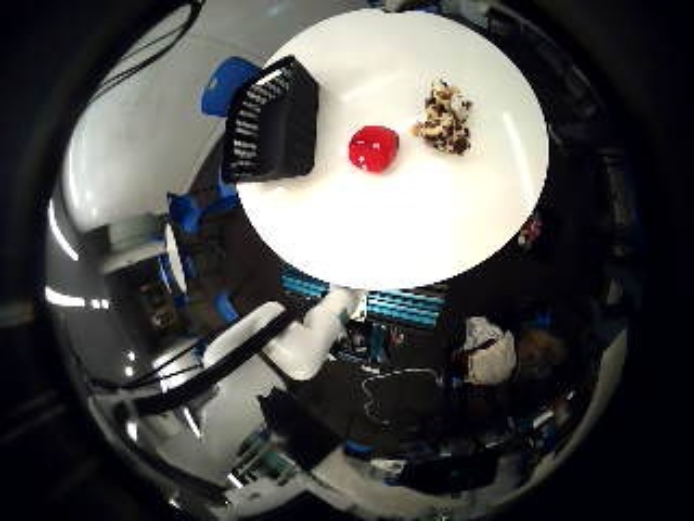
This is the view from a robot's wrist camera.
Prompt: What's the range from the camera to the surface at (x=395, y=120)? Give it in cm.
Response: 30.4 centimeters

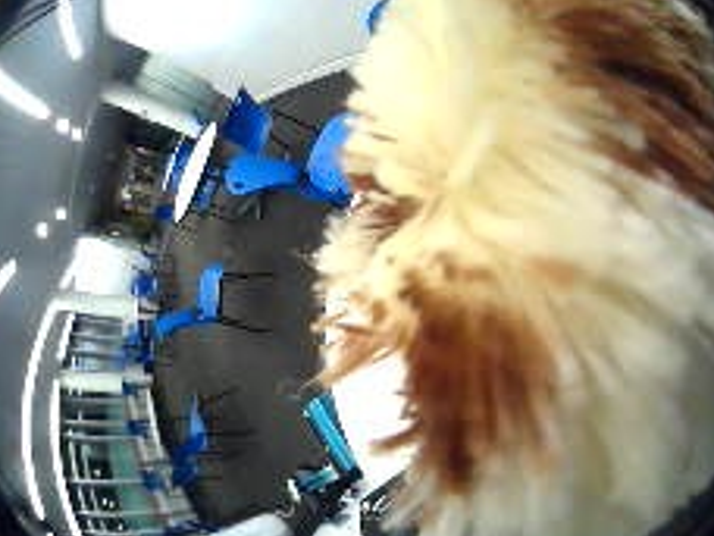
Prompt: What's the range from the camera to the surface at (x=230, y=92)? Give it in cm.
Response: 325.5 centimeters

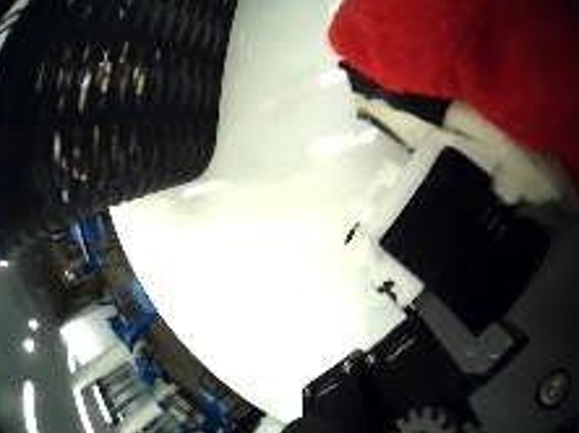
Prompt: What's the range from the camera to the surface at (x=280, y=178)? Give it in cm.
Response: 10.8 centimeters

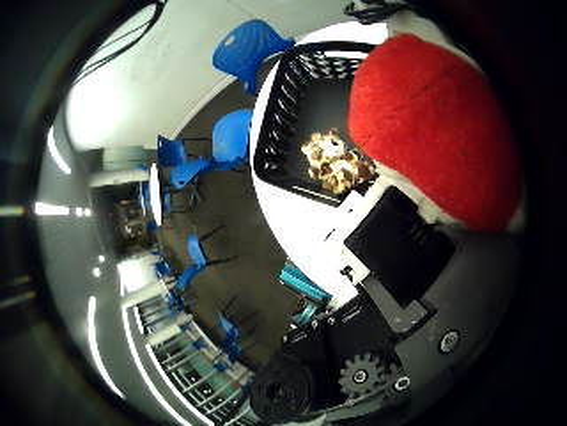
Prompt: What's the range from the camera to the surface at (x=224, y=228)? Give it in cm.
Response: 197.6 centimeters

